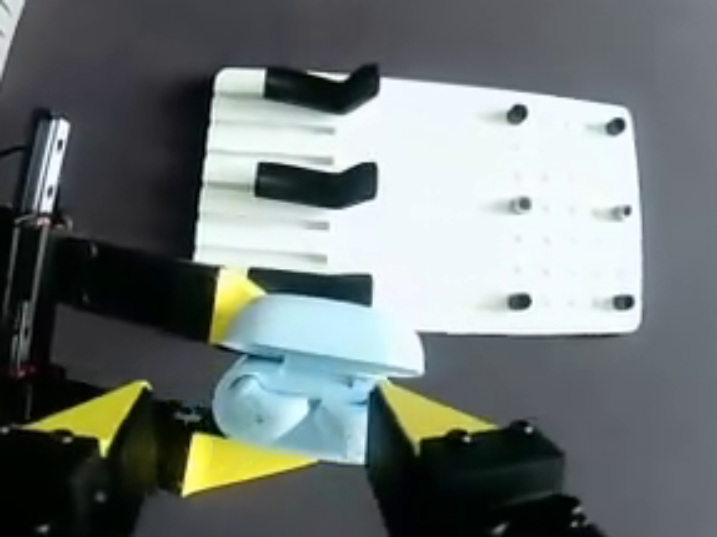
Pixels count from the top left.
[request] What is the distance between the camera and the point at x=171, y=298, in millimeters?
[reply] Roughly 132 mm from the viewpoint.
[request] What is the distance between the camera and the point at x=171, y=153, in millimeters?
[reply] Roughly 315 mm from the viewpoint.
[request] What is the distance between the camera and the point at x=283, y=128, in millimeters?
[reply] Roughly 316 mm from the viewpoint.
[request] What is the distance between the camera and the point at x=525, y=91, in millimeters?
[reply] Roughly 342 mm from the viewpoint.
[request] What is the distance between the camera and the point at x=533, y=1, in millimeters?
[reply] Roughly 351 mm from the viewpoint.
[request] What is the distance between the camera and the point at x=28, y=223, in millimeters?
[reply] Roughly 127 mm from the viewpoint.
